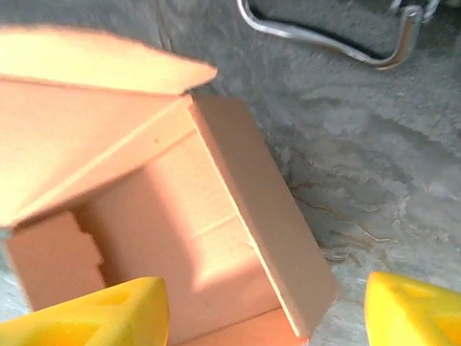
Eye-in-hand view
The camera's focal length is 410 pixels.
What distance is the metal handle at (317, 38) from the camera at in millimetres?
216 mm
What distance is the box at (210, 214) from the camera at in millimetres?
217 mm
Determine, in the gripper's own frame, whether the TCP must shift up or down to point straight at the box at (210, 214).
Down
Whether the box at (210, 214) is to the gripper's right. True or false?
False
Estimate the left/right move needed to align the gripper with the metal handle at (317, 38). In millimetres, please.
Right by 29 mm
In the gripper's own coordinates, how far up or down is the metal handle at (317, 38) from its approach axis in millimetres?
Up by 28 mm
